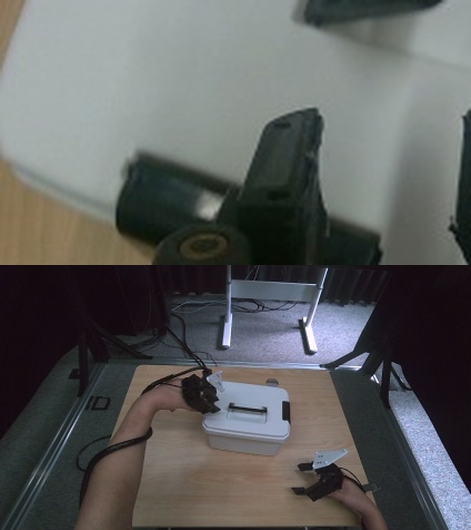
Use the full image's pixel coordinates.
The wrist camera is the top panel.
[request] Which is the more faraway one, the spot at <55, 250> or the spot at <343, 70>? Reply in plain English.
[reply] The spot at <55, 250>, by depth.
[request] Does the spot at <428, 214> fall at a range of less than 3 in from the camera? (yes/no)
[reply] No.
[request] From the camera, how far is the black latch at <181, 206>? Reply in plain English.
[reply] Maybe 5.8 in.
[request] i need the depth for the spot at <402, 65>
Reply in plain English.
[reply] It's roughly 5.3 in from the lens.
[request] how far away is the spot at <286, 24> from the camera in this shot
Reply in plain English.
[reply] About 5.8 in from the camera.
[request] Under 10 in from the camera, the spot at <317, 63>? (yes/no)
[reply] Yes.
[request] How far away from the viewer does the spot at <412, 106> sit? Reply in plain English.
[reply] I'd say 5.2 in.
